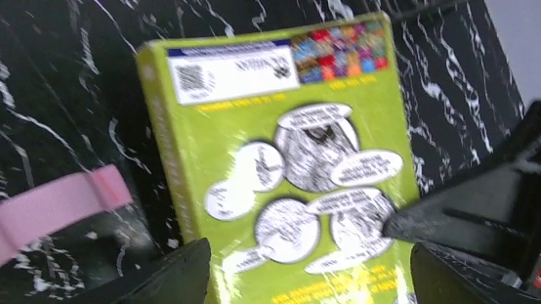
1. Estimate the left/right move needed to align the gripper with the pink fabric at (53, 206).
The left/right gap between the gripper fingers and the pink fabric measures 14.3 cm to the left.
2. Quick check: fingertips to the pink fabric, along the approach axis, how far?
Along the tool axis, the pink fabric sits beyond the tool tip by 5.0 cm.
